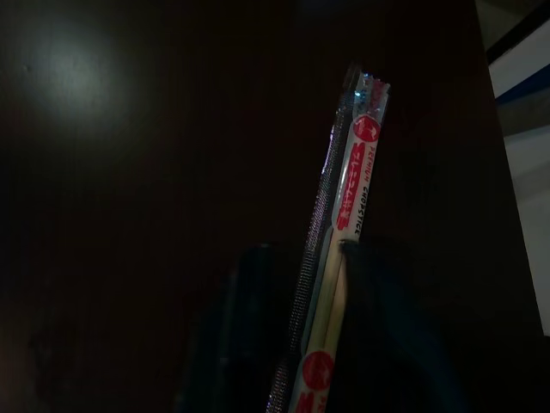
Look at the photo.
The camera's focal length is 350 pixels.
Estimate the distance that separates the surface at (414,360) and the surface at (210,210). (in inches) 2.9 inches
Which object has the greater depth, the surface at (414,360) or the surface at (210,210)? The surface at (210,210)
Let me know the depth of the surface at (203,173). (in inches) 4.6 inches
